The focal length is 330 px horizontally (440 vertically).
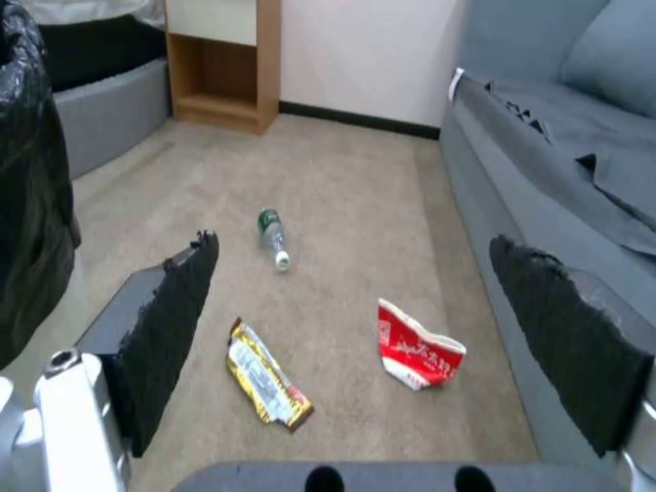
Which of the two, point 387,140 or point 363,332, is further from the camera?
point 387,140

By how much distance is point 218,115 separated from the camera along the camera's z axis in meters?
1.447

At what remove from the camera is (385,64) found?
1578 millimetres

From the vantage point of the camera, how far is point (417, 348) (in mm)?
606

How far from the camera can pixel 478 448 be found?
53.3 centimetres

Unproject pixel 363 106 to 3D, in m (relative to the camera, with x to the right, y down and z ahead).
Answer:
(0.170, -0.532, 1.664)

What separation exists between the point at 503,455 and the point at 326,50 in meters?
1.455

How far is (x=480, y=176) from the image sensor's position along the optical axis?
918 mm

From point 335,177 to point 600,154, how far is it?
0.810 metres

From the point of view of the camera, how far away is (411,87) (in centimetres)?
160.2

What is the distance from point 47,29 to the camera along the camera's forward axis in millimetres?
903

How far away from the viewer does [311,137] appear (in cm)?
149.9

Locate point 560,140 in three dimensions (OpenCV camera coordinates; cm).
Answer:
(42.8, -14.9, 61.1)

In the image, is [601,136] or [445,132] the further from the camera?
[445,132]

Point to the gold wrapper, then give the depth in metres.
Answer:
(268, 374), 0.565 metres

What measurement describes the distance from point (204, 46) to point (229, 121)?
1.269 feet

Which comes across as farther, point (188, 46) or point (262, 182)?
point (188, 46)

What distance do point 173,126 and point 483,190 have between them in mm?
1239
